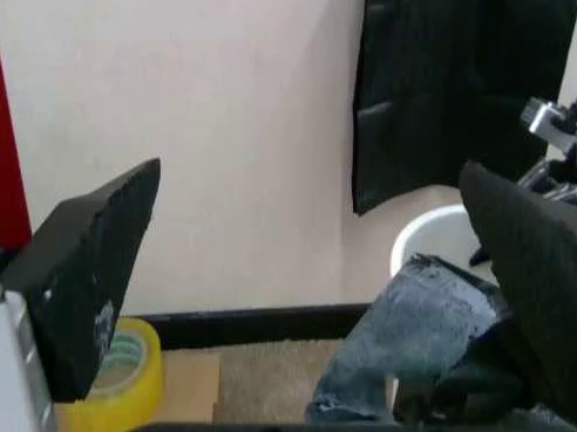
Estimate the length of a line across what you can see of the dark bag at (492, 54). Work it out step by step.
Actual size ≈ 27.5 cm
Endpoints: (361, 46), (565, 60)
Size in pixels = √((565 − 361)² + (60 − 46)²) = 204 px
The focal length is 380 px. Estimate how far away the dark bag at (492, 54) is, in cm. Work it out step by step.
Depth = focal length × actual size ÷ size in pixels = 380 × 27.5 ÷ 204 = 51.2 cm
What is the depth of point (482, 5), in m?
0.503
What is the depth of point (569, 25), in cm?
48.4
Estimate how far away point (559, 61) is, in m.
0.498
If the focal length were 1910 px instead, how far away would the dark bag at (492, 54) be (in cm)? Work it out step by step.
Depth = focal length × actual size ÷ size in pixels = 1910 × 27.5 ÷ 204 = 257.5 cm
